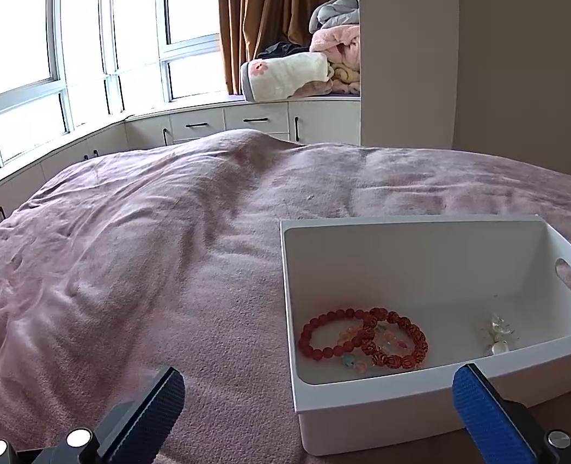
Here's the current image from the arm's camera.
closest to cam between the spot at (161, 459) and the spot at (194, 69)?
spot at (161, 459)
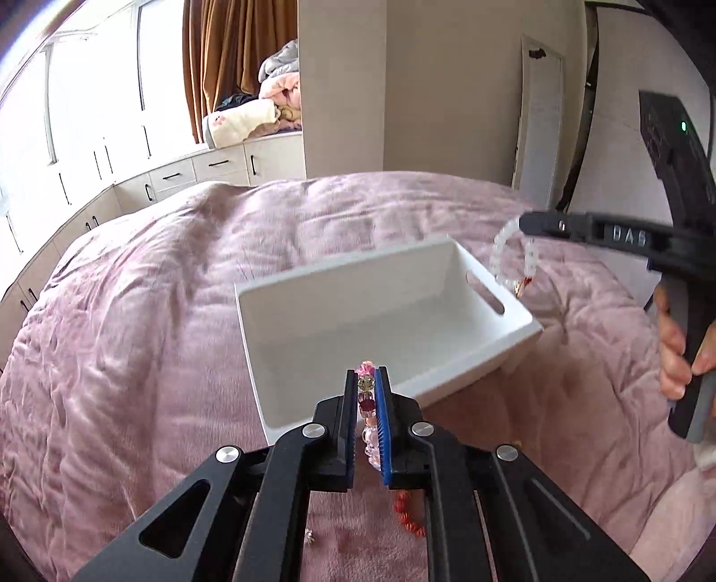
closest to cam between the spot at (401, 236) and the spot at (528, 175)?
spot at (401, 236)
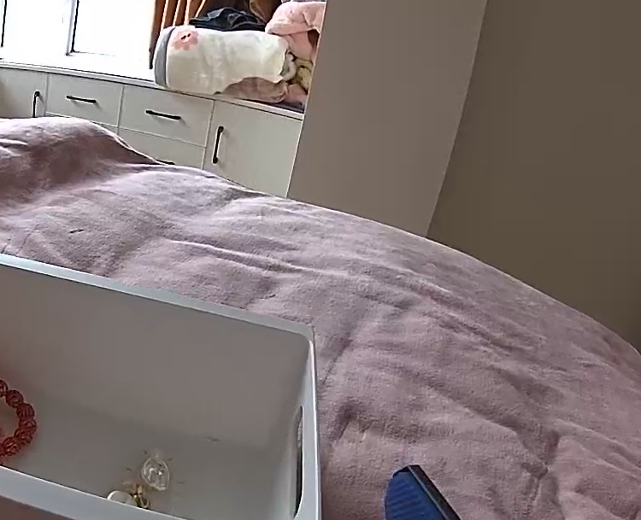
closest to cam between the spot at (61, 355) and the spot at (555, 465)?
spot at (61, 355)
